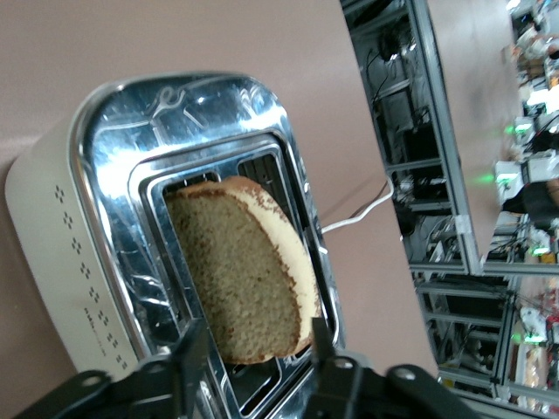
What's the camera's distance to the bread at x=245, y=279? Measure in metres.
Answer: I'd say 0.174 metres.
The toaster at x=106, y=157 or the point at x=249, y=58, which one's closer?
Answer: The toaster at x=106, y=157.
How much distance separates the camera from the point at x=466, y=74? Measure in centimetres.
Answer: I'd say 147.1 centimetres.
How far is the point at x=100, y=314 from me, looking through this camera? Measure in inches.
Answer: That's 6.7 inches.
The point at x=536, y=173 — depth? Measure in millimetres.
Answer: 1678 millimetres or so.
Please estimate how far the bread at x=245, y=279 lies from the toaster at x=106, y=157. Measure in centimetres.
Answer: Somewhere around 8.7 centimetres.
